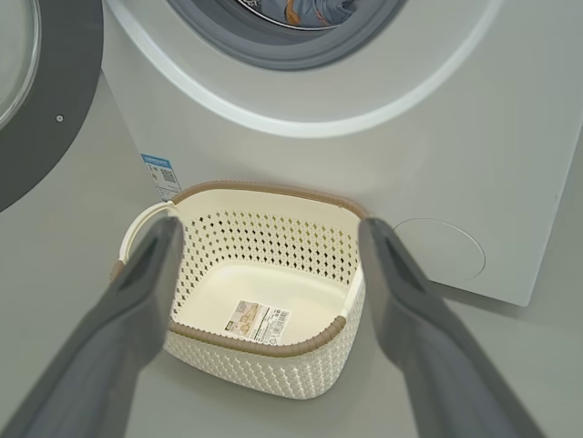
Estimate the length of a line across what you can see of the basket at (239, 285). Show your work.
Actual size ~ 25.7 cm
Edge pixels: (218, 376), (263, 184)
Size in pixels = sqrt((263 - 218)**2 + (376 - 184)**2) = 197 px
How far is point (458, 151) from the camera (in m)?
0.447
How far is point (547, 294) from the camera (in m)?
0.581
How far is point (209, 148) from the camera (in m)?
0.640
